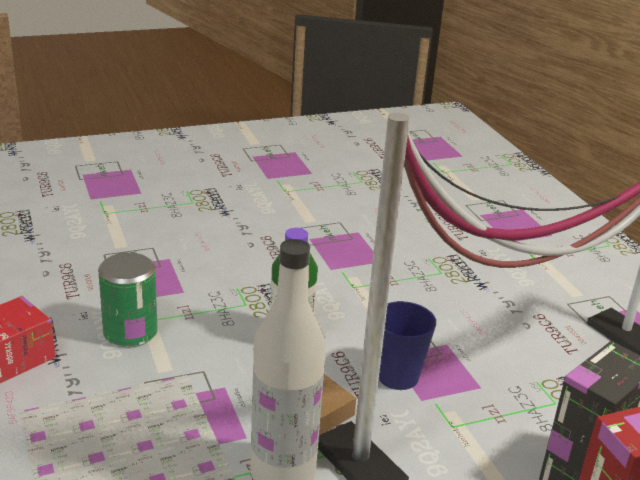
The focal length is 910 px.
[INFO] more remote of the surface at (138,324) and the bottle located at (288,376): the surface at (138,324)
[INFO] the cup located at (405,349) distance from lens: 113 cm
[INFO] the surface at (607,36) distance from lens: 307 cm
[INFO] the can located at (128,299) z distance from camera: 118 cm
